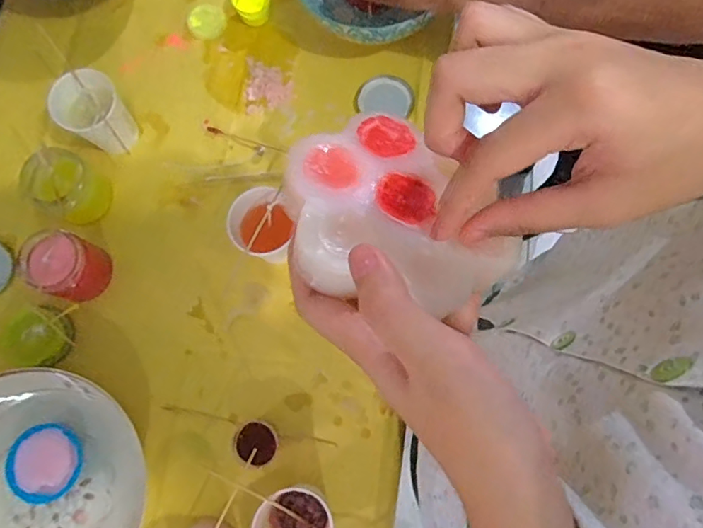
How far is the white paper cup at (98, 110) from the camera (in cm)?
60.4
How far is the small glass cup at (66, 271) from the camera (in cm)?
56.9
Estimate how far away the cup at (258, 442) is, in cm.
54.1
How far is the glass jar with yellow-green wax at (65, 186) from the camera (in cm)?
59.2
